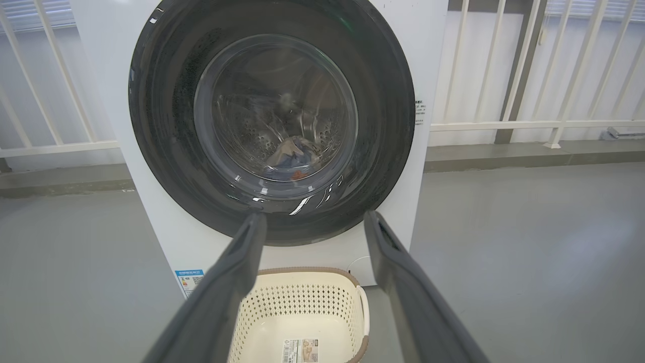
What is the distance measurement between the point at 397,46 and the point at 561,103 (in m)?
1.641

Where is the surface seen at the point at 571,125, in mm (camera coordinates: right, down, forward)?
(1456, -288, 1358)

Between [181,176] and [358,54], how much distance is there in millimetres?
358

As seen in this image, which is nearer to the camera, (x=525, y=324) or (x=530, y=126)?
(x=525, y=324)

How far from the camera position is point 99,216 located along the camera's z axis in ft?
3.349

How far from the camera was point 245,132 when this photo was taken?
0.471 m

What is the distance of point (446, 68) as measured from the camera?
123.1 cm

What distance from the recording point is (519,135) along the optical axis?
1.497 meters

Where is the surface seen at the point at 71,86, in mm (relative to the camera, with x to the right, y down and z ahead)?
(-1133, -400, 1061)

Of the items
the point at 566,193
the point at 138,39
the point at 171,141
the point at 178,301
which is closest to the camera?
the point at 138,39

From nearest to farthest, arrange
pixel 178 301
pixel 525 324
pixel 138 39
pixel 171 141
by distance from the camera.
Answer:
pixel 138 39, pixel 171 141, pixel 525 324, pixel 178 301

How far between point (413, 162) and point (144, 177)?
510mm

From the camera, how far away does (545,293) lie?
1.944 feet

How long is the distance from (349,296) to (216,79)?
1.606ft

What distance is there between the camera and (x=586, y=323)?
507 mm

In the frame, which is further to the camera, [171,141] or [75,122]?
[75,122]

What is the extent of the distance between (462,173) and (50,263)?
68.89 inches

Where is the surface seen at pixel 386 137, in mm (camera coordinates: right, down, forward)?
(111, -62, 415)

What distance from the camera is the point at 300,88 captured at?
1.435ft

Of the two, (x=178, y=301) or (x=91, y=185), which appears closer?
(x=178, y=301)

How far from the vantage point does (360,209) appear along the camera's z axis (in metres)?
0.464

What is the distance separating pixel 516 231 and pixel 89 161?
6.613 feet

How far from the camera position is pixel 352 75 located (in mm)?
389
